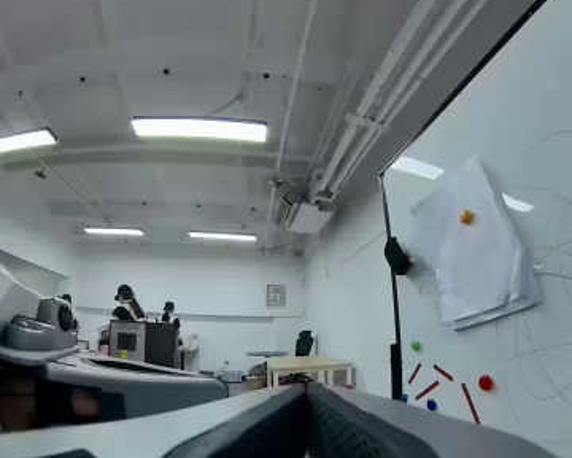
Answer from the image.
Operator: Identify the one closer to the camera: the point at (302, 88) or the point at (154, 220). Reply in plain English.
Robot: The point at (302, 88) is nearer.
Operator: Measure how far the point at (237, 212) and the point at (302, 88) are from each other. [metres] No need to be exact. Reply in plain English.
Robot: Around 2.7 m, point to point.
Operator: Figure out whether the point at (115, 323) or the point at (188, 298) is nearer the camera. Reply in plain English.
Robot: It looks like the point at (115, 323) is nearer.
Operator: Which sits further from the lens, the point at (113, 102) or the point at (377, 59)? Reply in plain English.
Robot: The farther one is the point at (113, 102).
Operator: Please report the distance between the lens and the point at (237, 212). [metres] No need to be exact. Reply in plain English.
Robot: Looks like 4.7 m.
